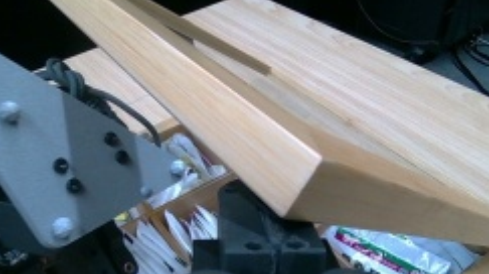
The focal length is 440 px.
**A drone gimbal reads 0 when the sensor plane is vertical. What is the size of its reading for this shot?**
39 deg

